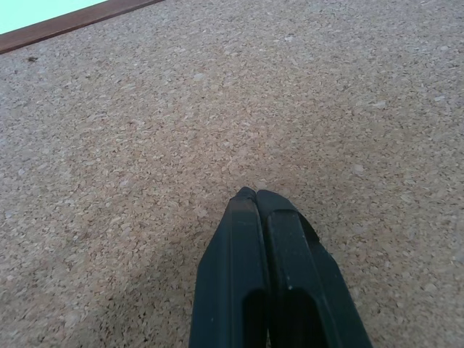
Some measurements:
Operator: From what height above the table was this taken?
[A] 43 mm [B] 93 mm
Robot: [B] 93 mm
